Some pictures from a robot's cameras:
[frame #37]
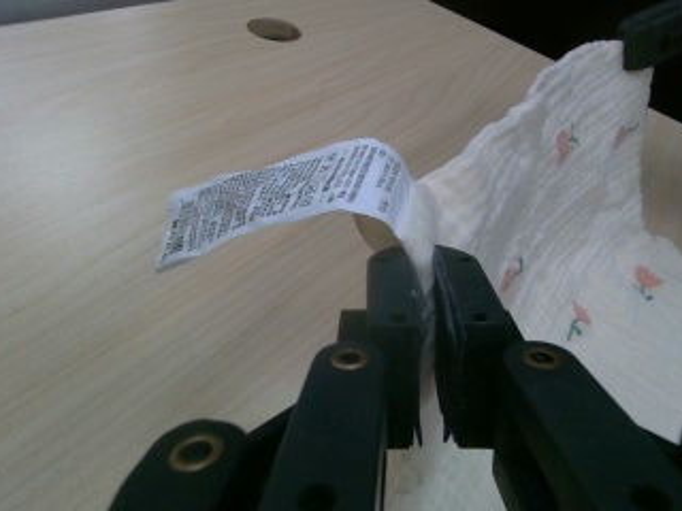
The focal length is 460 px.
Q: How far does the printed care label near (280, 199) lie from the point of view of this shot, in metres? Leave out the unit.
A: 0.129
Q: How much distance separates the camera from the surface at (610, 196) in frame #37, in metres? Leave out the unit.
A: 0.270
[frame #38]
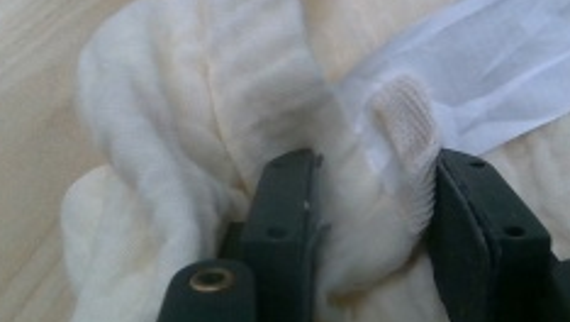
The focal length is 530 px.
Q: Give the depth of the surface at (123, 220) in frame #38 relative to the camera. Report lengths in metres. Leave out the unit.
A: 0.099
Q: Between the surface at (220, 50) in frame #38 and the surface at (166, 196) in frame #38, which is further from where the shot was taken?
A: surface at (220, 50) in frame #38
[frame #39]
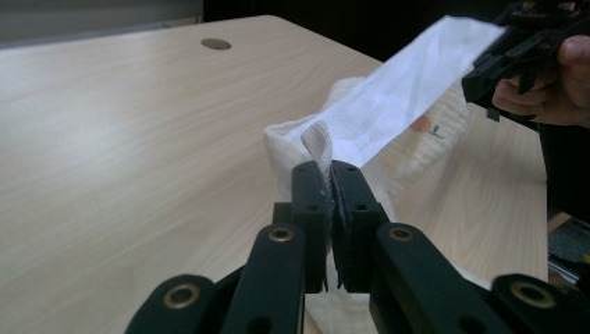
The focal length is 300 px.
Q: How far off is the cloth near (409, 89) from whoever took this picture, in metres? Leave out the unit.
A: 0.153
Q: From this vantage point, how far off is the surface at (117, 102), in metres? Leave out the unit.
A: 0.326
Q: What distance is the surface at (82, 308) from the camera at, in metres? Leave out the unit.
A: 0.174
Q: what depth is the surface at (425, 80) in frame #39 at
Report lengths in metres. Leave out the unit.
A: 0.159
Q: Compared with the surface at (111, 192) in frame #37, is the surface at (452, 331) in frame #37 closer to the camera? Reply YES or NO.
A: YES.
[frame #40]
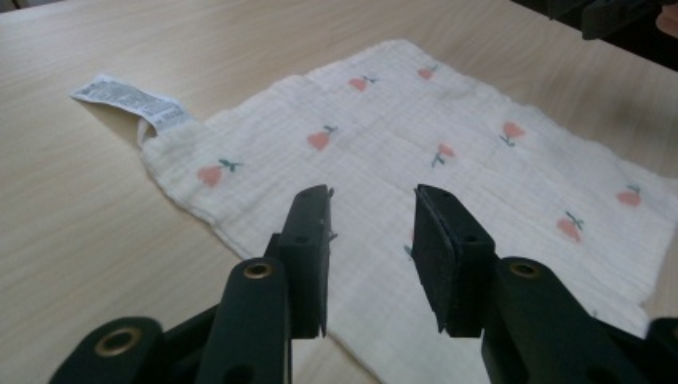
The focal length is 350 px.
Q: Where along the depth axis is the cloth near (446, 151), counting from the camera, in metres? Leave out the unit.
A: 0.265
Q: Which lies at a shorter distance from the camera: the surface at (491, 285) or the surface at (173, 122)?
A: surface at (491, 285)
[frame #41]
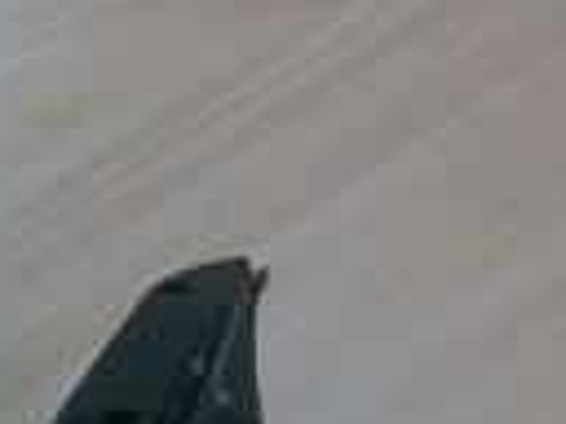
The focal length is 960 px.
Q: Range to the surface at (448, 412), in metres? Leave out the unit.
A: 0.178
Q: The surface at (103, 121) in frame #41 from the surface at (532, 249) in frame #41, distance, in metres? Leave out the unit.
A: 0.098
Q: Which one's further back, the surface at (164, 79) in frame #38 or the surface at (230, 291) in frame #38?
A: surface at (164, 79) in frame #38
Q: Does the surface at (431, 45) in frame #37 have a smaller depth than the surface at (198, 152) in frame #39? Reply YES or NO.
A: NO.
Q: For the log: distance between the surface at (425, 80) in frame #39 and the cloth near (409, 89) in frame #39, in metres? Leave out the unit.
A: 0.014
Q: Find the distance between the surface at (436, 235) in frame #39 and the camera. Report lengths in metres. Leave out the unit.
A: 0.275
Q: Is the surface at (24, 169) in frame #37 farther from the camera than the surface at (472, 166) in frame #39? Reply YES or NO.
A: NO.
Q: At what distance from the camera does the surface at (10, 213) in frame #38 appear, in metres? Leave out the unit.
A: 0.126
